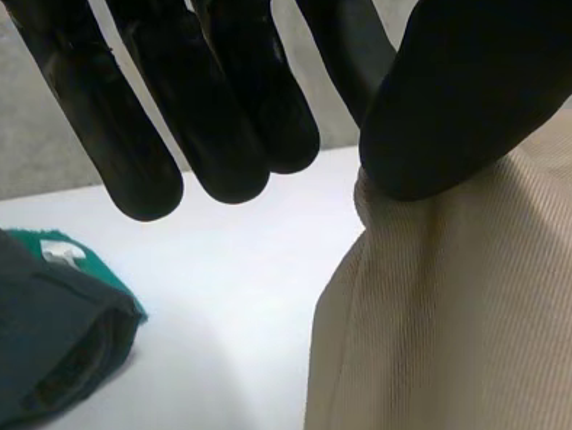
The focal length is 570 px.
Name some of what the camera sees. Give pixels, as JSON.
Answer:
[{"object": "tan cloth", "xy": [529, 362]}]

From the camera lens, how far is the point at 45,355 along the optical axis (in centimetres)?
26.2

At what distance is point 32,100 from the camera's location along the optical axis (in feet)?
1.876

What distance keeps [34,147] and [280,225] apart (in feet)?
0.948

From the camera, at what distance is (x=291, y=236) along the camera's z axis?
1.499 feet

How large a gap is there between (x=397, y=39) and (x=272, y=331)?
44.3cm

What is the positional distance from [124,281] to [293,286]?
0.121 m

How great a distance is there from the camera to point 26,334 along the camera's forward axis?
0.887 ft

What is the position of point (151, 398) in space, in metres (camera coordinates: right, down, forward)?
(-0.068, 0.093, 0.289)

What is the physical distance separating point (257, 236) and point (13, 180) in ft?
0.973

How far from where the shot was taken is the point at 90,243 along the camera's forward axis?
472 millimetres

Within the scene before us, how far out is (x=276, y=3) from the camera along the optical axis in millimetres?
606

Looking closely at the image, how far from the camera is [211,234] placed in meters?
0.470

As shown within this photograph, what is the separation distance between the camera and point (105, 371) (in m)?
0.294

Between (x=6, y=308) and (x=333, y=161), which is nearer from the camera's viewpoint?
(x=6, y=308)

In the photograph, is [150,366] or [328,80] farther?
[328,80]

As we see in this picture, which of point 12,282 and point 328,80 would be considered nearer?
point 12,282

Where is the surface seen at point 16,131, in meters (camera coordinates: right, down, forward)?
(-0.272, -0.085, 0.578)
